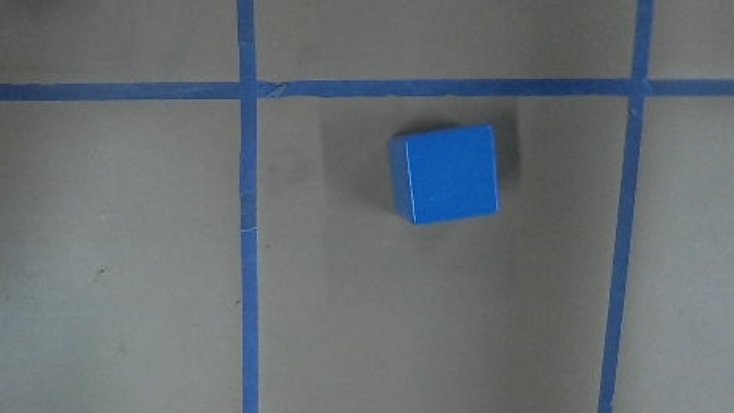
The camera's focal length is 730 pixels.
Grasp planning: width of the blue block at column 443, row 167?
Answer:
Roughly 5.8 centimetres
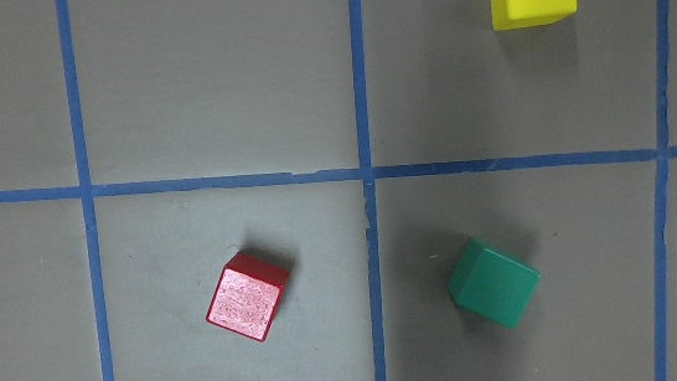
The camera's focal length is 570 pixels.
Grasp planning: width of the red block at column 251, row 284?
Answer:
Roughly 5.0 centimetres
